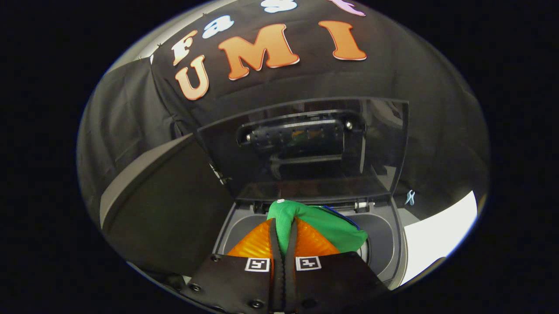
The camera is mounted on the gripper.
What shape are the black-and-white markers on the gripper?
The markers are square.

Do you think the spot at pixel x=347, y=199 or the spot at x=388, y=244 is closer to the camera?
The spot at x=388, y=244.

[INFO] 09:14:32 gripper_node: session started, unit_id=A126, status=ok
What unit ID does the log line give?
A126

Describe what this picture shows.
A fisheye view shows a gripper with orange fingers and a green cloth in front of an open dark lid, with colorful letters on black fabric behind it.

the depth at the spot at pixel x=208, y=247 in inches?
Roughly 9.8 inches.

